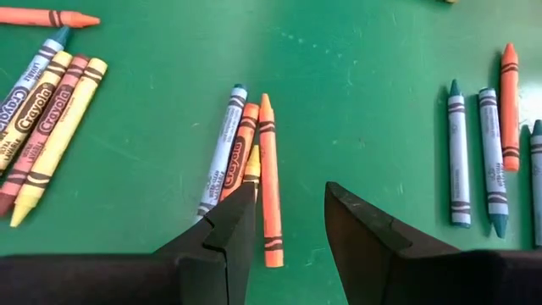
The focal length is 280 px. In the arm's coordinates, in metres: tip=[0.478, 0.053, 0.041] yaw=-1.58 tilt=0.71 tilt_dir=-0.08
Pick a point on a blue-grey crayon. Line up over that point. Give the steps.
Blue-grey crayon: at (222, 152)
Going straight down, the gripper lands at: (284, 210)
Offset right in the picture: about -0.034 m
Offset up in the picture: about 0.028 m
Picture right, in the arm's axes = (cos(yaw), sin(yaw)) = (cos(-1.58), sin(-1.58)) = (-0.009, -1.000)
Picture up, in the arm's axes = (-sin(yaw), cos(yaw)) = (1.000, -0.009)
Move = offset right * picture right + offset up * picture up = -0.034 * (-0.009, -1.000) + 0.028 * (1.000, -0.009) = (0.028, 0.034) m
Target = tip + move = (0.478, 0.053) + (0.028, 0.034) = (0.506, 0.087) m
Length of the move = sqrt(0.028^2 + 0.034^2) = 0.044 m
Lined up to begin with (within 0.02 m)? 0.044 >= 0.02, so no
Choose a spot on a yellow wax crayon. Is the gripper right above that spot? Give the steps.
Yellow wax crayon: at (67, 139)
Going straight down, the gripper lands at: (284, 210)
Offset right in the picture: about -0.113 m
Offset up in the picture: about 0.032 m
Picture right, in the arm's axes = (cos(yaw), sin(yaw)) = (cos(-1.58), sin(-1.58)) = (-0.009, -1.000)
Picture up, in the arm's axes = (-sin(yaw), cos(yaw)) = (1.000, -0.009)
Move = offset right * picture right + offset up * picture up = -0.113 * (-0.009, -1.000) + 0.032 * (1.000, -0.009) = (0.033, 0.113) m
Target = tip + move = (0.478, 0.053) + (0.033, 0.113) = (0.511, 0.166) m
Length of the move = sqrt(0.033^2 + 0.113^2) = 0.118 m
Lined up (within 0.02 m)? 0.118 >= 0.02, so no
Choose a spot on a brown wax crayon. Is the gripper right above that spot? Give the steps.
Brown wax crayon: at (47, 125)
Going straight down, the gripper lands at: (284, 210)
Offset right in the picture: about -0.122 m
Offset up in the picture: about 0.038 m
Picture right, in the arm's axes = (cos(yaw), sin(yaw)) = (cos(-1.58), sin(-1.58)) = (-0.009, -1.000)
Picture up, in the arm's axes = (-sin(yaw), cos(yaw)) = (1.000, -0.009)
Move = offset right * picture right + offset up * picture up = -0.122 * (-0.009, -1.000) + 0.038 * (1.000, -0.009) = (0.039, 0.122) m
Target = tip + move = (0.478, 0.053) + (0.039, 0.122) = (0.517, 0.175) m
Length of the move = sqrt(0.039^2 + 0.122^2) = 0.128 m
Lined up (within 0.02 m)? 0.128 >= 0.02, so no
